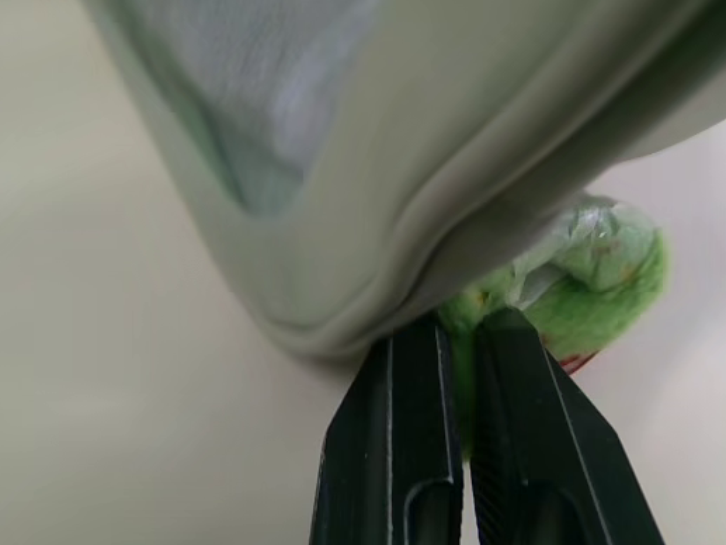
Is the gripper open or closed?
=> It is mostly closed, with only a narrow gap between its jaws.
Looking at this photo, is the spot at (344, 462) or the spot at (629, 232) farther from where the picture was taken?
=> the spot at (629, 232)
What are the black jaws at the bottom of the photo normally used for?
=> Gripping and picking up objects.
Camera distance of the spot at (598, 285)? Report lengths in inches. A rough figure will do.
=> around 4 inches
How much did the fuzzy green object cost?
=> The photo doesn't show its price, so I can't tell.
